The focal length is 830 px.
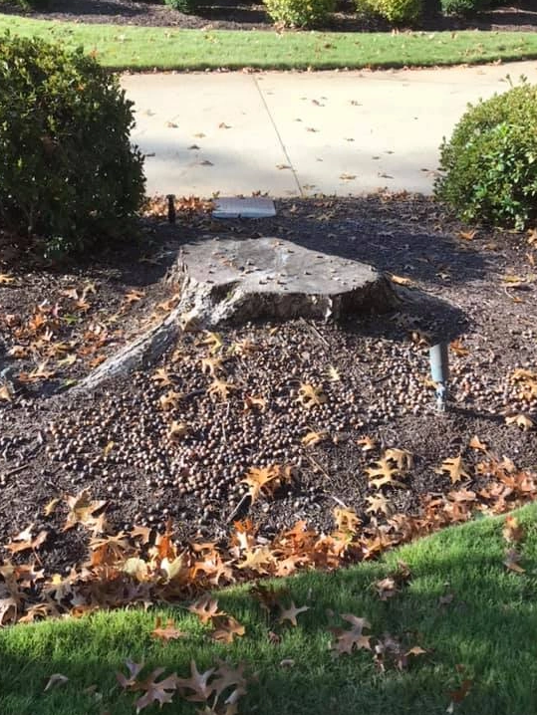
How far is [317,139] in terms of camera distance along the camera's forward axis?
8.12 metres

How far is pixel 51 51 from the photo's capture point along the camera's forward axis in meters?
5.05

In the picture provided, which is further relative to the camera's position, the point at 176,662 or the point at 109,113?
the point at 109,113

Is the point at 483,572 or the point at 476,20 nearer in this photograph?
the point at 483,572

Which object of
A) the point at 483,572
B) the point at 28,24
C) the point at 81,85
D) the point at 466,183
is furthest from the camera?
the point at 28,24

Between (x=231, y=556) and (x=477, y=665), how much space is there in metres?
1.02

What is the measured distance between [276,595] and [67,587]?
791mm

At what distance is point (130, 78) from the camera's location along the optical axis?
990cm

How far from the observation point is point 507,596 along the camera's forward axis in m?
3.02

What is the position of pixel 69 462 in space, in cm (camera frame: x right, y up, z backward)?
(-88, -46, -362)

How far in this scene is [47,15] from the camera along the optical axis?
12889mm

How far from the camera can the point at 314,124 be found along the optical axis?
8.54 meters

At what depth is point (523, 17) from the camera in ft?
46.7

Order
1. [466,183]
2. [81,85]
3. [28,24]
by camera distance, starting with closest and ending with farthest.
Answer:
[81,85]
[466,183]
[28,24]

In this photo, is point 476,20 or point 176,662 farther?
point 476,20

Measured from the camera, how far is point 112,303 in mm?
4692

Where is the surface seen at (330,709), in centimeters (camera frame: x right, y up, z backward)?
(19, -109, -258)

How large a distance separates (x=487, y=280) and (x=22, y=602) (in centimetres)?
341

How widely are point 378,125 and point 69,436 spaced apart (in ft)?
19.4

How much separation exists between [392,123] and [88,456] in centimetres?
609

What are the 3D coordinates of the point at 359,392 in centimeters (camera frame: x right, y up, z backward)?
(43, -17, -399)

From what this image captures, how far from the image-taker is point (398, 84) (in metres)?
10.1

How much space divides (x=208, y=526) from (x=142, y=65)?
26.9 feet
